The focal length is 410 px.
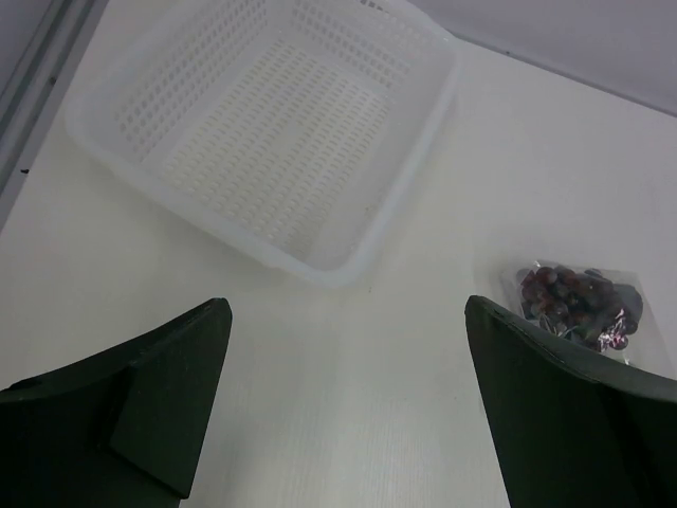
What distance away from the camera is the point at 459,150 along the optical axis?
1.796 feet

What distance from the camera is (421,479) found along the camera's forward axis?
1.292 feet

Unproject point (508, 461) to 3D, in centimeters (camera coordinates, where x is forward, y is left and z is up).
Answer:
(11.1, -4.5, -5.6)

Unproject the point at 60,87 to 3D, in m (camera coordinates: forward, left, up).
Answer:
(0.427, 0.296, 0.175)

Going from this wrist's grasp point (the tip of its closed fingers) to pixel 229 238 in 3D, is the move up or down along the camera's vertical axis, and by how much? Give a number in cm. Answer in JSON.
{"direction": "up", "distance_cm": 3.1}

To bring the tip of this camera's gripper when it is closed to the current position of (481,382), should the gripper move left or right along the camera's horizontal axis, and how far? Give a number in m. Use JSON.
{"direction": "right", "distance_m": 0.044}

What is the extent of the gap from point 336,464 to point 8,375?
0.934ft

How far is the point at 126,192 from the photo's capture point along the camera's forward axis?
1.332 ft

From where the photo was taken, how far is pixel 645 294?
555 mm

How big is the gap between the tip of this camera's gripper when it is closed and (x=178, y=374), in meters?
0.06

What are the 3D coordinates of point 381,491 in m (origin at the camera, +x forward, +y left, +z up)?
(0.380, -0.035, -0.220)

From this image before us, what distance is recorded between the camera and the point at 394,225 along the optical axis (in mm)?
480

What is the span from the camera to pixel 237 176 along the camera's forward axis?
17.40 inches

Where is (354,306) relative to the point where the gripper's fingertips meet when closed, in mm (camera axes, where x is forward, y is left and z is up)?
(284, -11, -35)

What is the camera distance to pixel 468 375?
1.452 ft

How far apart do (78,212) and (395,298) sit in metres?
0.33

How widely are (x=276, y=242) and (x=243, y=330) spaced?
0.09 meters

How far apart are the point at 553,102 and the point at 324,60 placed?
14.46 inches

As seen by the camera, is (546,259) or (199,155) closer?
(199,155)

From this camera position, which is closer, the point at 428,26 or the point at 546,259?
the point at 428,26

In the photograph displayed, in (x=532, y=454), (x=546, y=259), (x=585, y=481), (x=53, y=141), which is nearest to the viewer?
(x=585, y=481)

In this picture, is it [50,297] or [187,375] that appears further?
[50,297]

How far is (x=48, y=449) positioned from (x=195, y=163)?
40.8 centimetres

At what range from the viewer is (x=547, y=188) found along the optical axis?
0.57 meters

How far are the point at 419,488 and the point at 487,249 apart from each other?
0.908ft

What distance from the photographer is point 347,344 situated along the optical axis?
1.368 feet

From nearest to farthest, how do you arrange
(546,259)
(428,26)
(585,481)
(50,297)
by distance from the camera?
(585,481) < (50,297) < (428,26) < (546,259)
